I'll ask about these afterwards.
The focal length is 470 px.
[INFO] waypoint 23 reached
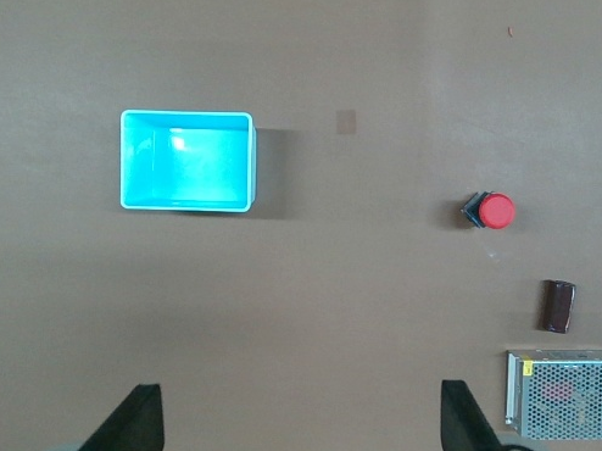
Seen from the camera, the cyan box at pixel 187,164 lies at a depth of 60.1 centimeters.
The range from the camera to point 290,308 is 60.7 centimeters.
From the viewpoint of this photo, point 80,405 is 64.1 centimeters away.
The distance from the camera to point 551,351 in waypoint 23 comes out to 58.1 centimeters.
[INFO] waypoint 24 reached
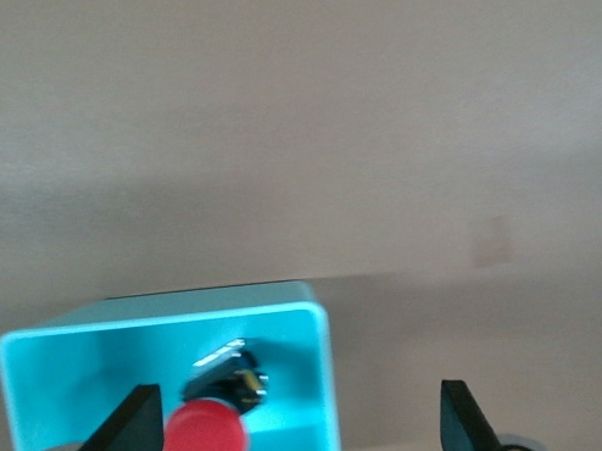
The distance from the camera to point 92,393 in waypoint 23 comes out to 63.8 centimeters.
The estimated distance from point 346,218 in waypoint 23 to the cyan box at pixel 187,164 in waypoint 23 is 21.0 centimeters.
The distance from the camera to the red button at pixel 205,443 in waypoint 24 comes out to 21.7 centimeters.
